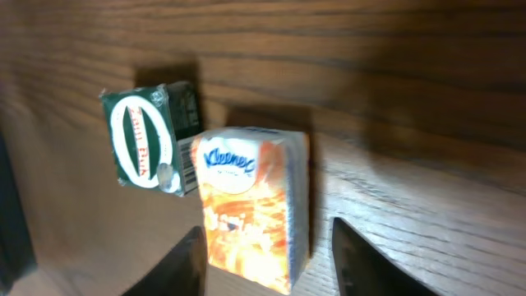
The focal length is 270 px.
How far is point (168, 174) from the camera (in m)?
0.154
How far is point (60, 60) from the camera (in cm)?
23.7
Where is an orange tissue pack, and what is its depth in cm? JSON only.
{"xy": [249, 159], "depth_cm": 11.3}
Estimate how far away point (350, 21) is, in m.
0.107
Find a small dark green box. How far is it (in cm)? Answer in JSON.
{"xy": [152, 114], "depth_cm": 15.0}
